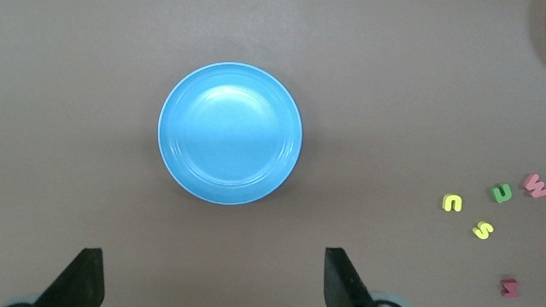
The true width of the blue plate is twenty centimetres.
